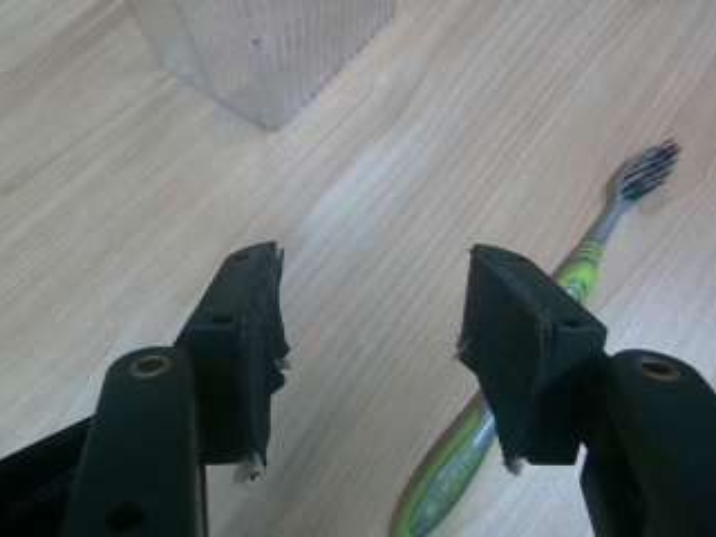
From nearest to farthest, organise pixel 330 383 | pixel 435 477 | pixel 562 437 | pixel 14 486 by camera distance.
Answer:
pixel 14 486 → pixel 562 437 → pixel 435 477 → pixel 330 383

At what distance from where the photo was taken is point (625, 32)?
0.247 meters

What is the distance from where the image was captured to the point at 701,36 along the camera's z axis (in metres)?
0.246

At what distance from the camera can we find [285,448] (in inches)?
6.44

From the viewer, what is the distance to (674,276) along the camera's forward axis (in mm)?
193

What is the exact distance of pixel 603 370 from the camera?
0.075 meters

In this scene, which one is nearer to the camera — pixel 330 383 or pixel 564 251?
pixel 330 383

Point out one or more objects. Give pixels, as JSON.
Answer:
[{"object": "toothbrush", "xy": [571, 278]}]

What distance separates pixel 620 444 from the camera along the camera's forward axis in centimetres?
6.8

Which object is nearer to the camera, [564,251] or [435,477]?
[435,477]

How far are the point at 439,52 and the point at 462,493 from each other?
0.196 m

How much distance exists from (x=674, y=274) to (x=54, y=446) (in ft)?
0.687

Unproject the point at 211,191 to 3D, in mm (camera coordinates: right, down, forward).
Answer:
(-63, -33, 205)

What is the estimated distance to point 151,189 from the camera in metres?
0.205

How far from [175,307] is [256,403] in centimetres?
11.6

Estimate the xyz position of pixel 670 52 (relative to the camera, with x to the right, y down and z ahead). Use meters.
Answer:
(0.149, -0.104, 0.241)

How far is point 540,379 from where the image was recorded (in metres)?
0.078

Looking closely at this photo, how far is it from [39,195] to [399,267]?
0.521 ft
